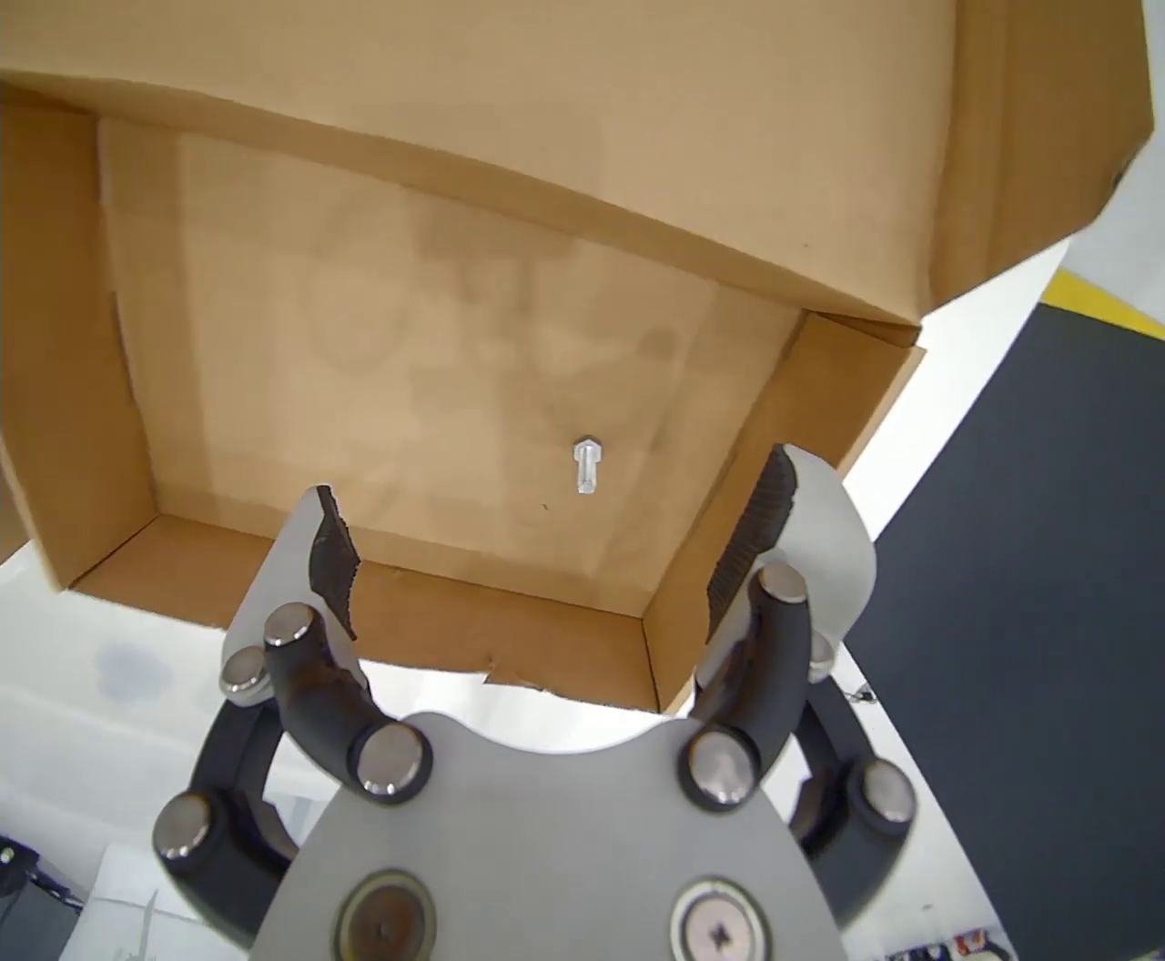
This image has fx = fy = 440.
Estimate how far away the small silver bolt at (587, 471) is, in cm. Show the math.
Physical size: about 2.8 cm
Opposite edges: (587, 437), (587, 494)
Size in the image = 494 - 437 = 57 px
Depth = focal length * physical size / size in the image = 440 * 2.8 / 57 = 21.6 cm
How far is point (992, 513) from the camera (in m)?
0.694
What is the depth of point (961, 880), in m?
2.172
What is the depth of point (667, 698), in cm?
22.6
